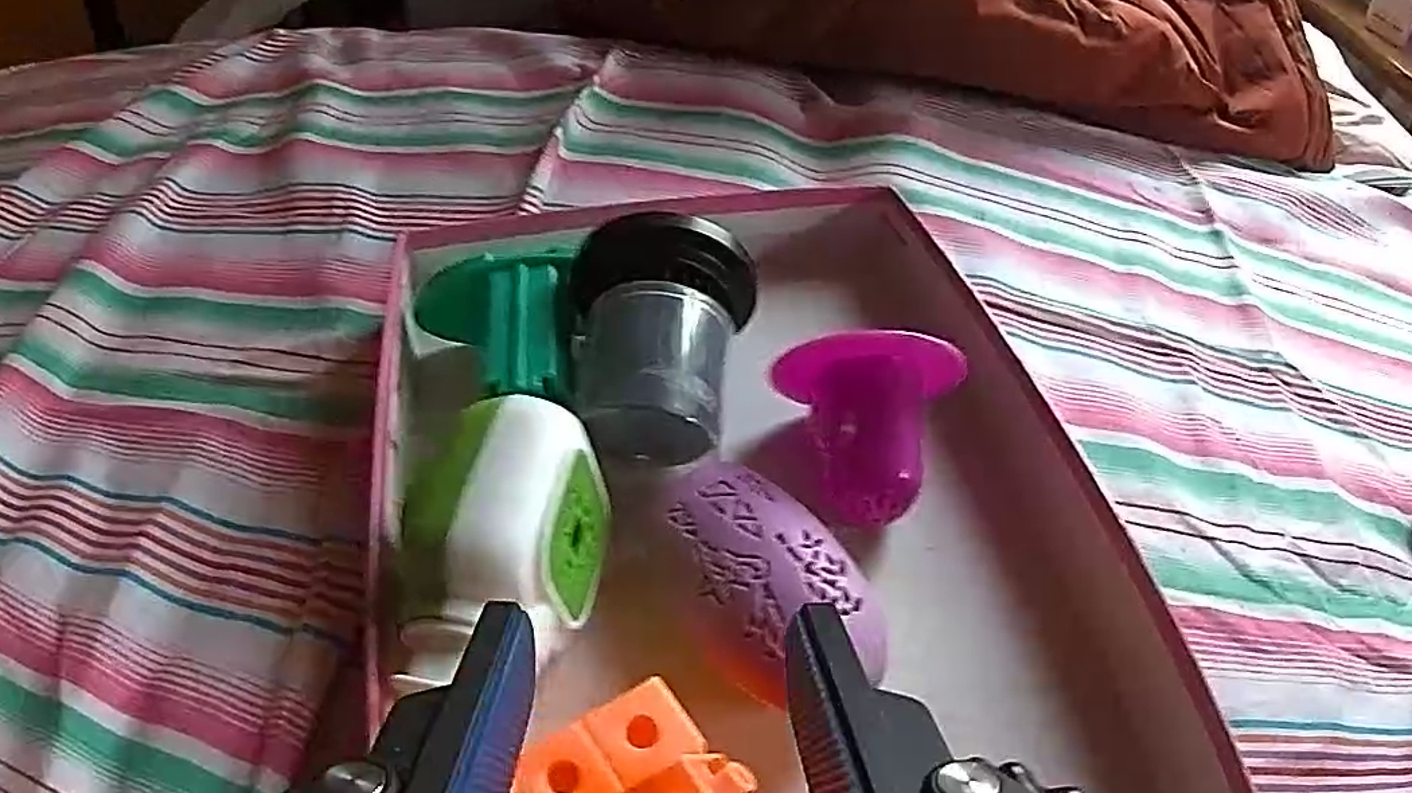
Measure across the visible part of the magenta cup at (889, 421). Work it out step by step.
Real size ≈ 4.7 cm
Endpoints: (851, 331), (919, 493)
Size in the image = √((919 − 851)² + (493 − 331)²) = 176 px
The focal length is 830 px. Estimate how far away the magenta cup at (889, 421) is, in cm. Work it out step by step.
Depth = focal length × real size / size in the image = 830 × 4.7 / 176 = 22.2 cm
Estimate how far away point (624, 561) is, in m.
0.218
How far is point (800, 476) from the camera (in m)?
0.240
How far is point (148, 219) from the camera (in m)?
0.339
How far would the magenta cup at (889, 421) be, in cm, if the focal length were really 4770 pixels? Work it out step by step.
Depth = focal length × real size / size in the image = 4770 × 4.7 / 176 = 127.4 cm
